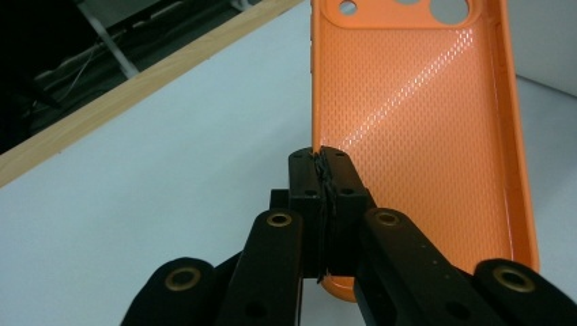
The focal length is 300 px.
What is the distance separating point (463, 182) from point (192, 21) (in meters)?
2.025

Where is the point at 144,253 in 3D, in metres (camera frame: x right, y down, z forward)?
(-0.111, 0.070, 0.228)

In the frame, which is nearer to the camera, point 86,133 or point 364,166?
point 364,166

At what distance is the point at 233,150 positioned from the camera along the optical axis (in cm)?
27.3

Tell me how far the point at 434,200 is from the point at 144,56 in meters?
1.890

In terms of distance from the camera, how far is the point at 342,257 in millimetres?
77

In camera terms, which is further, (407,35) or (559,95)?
(559,95)

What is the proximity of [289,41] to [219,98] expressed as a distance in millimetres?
116

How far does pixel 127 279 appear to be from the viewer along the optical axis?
0.714 ft

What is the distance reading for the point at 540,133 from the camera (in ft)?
0.740

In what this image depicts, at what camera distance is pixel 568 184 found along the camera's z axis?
0.200 meters

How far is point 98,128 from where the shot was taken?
33.1 centimetres

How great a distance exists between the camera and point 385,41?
108 mm

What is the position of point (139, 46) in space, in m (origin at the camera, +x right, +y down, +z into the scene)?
(-0.877, -0.688, 1.729)

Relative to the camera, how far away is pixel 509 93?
0.095 m

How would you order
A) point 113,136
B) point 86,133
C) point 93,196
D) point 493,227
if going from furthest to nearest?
point 86,133 → point 113,136 → point 93,196 → point 493,227

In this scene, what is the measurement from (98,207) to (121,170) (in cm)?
4.0
